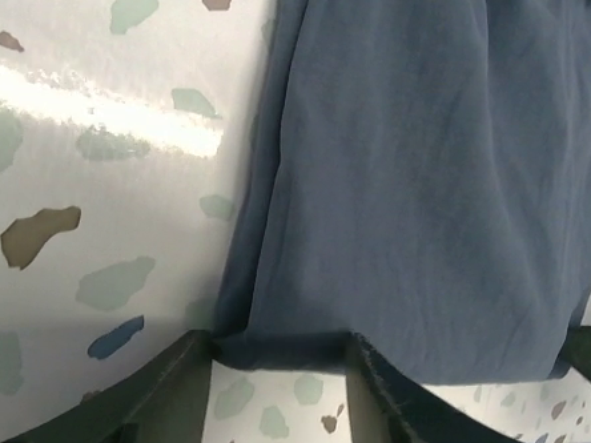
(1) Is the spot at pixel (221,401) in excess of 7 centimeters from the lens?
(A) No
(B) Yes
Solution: B
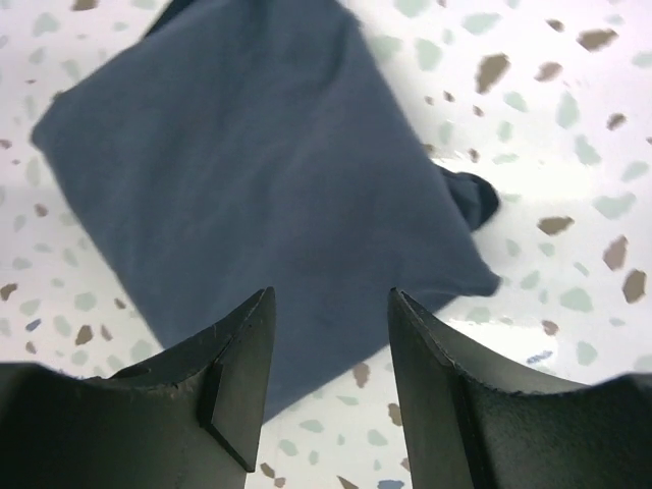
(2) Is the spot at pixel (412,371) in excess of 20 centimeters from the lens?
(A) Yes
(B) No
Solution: B
